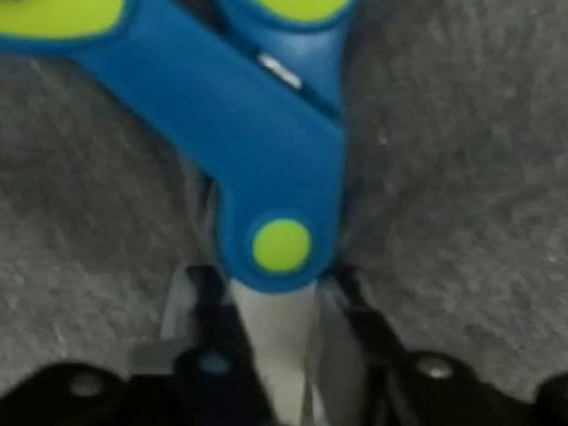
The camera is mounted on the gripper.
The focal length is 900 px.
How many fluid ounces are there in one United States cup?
There are eight United States fluid ounces in one United States cup.
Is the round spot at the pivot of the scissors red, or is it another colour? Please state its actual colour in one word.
Green
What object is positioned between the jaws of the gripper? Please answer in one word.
Scissors
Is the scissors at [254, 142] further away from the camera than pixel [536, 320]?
No.
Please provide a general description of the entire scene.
A pair of blue scissors with lime green accents is seen from above against a mottled dark grey surface. The blades point toward the bottom of the image, where the dark, blurred parts of a gripper are visible on either side of them.
